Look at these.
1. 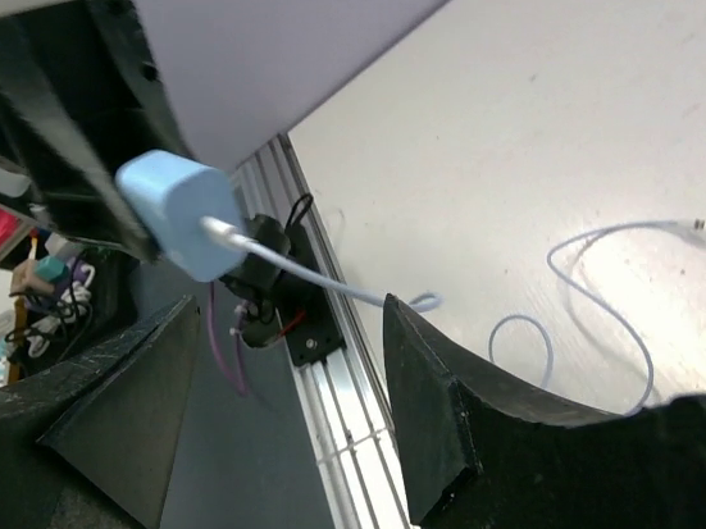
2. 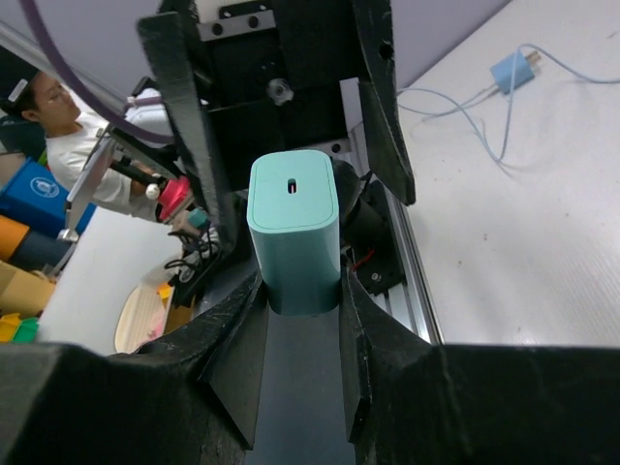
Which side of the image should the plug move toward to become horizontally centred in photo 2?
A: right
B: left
B
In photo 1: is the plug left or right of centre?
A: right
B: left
B
